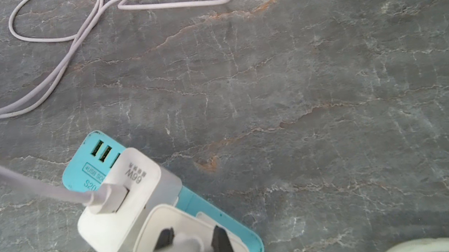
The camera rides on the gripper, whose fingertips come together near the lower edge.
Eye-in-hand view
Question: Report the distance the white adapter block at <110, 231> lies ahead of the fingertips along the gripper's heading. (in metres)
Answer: 0.025 m.

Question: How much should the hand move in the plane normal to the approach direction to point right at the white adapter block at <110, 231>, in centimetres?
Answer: 4.1 cm left, 2.4 cm down.

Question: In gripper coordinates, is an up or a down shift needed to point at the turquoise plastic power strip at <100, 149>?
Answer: Down.

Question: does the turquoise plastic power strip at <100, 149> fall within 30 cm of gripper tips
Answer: Yes.

